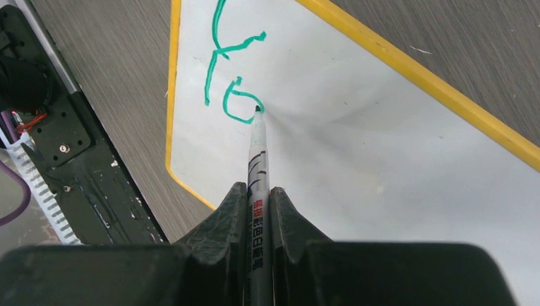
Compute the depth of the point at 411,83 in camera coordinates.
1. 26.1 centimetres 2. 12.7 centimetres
2.
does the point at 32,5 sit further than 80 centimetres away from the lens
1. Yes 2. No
2.
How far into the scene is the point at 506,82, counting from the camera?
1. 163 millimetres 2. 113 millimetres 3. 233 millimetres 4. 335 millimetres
4.
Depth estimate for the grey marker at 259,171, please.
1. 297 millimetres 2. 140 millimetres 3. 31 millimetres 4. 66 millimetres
2.
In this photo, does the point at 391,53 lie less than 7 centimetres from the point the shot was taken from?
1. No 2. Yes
1.
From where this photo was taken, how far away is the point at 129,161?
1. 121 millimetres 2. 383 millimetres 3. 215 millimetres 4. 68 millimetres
2.
